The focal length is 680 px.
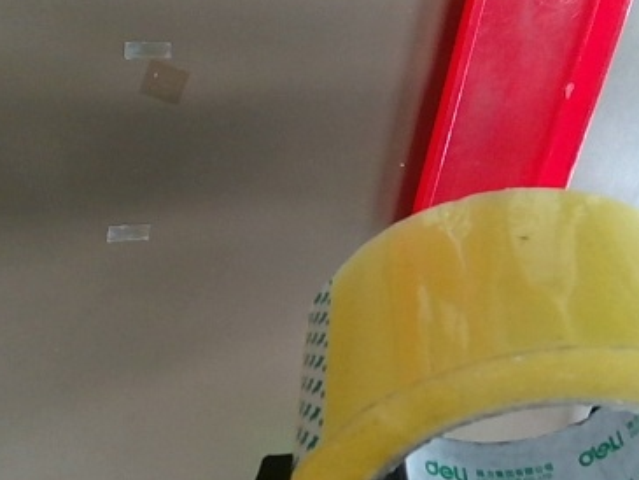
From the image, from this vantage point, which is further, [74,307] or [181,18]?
[74,307]

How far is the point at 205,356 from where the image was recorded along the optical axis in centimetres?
61.5

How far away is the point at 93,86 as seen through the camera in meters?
0.444

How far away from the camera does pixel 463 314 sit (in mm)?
127

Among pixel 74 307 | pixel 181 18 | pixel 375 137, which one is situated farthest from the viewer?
pixel 375 137

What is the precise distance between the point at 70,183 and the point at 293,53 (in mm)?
190

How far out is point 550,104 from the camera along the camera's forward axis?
0.770m

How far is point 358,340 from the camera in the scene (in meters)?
0.141

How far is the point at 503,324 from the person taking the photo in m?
0.121

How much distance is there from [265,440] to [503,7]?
19.92 inches

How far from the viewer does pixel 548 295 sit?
0.124 metres

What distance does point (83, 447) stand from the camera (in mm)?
574

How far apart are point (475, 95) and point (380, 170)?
13.0cm

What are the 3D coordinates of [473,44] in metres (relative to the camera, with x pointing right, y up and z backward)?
(0.143, 0.181, -0.618)

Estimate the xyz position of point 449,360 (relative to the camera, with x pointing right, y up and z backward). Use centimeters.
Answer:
(2.3, -2.2, -12.1)

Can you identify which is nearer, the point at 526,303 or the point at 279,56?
the point at 526,303

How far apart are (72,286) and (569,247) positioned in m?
0.433

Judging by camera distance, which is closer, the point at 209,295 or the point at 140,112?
the point at 140,112

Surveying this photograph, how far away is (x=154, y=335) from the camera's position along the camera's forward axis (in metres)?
0.568

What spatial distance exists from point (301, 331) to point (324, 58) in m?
0.276

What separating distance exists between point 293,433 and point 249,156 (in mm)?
350

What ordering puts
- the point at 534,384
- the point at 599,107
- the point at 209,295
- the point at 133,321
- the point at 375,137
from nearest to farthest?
1. the point at 534,384
2. the point at 133,321
3. the point at 209,295
4. the point at 375,137
5. the point at 599,107

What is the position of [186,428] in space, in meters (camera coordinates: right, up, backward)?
(-0.123, -0.175, -0.644)
